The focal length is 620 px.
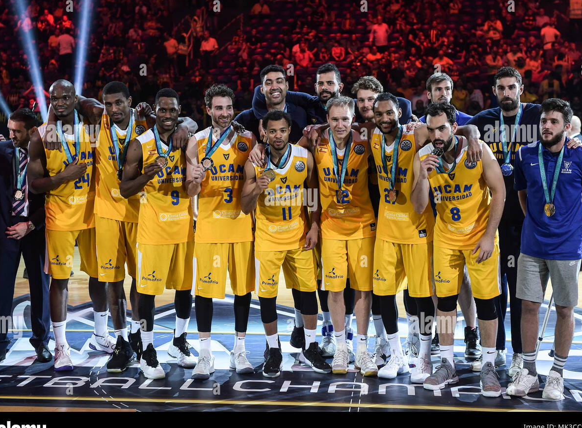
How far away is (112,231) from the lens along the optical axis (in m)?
5.14

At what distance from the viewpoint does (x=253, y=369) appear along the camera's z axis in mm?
5006

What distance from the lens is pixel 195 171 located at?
15.4 ft

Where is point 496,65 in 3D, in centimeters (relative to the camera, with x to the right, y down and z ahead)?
(412, -298, 1250)

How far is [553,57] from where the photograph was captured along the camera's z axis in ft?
41.1

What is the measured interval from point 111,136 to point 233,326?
2379mm

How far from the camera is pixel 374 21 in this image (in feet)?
45.1

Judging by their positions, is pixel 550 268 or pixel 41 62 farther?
pixel 41 62

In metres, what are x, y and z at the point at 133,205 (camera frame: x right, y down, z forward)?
(-1.31, -0.07, 5.19)

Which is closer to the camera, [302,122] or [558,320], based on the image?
[558,320]

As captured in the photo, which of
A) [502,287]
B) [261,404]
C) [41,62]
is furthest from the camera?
[41,62]

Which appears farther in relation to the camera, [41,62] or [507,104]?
[41,62]

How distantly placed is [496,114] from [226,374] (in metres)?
3.04

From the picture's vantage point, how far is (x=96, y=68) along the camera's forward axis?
45.4 feet

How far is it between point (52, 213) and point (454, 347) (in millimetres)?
3695

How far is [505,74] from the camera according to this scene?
4.92 meters

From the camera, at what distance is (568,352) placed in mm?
4357

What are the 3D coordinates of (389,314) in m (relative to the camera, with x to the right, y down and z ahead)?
(0.77, 0.78, 4.85)

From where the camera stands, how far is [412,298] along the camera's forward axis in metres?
5.14

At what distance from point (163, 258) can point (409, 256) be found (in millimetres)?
1926

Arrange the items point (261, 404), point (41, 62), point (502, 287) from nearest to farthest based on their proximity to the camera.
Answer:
point (261, 404) < point (502, 287) < point (41, 62)

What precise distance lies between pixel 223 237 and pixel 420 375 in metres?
1.85

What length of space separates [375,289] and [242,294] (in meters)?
1.06
